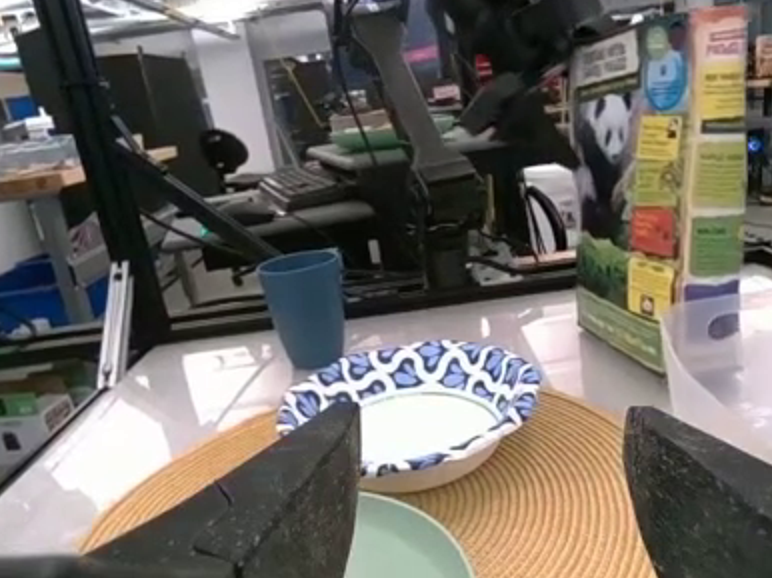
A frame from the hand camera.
(1) how much further does the gripper need to advance to be level with the bowl near <443, 395>
Solution: The bowl near <443, 395>: 355 mm.
(2) How far does the bowl near <443, 395> sit to either side of the jaws?
Solution: 7 mm to the left, roughly.
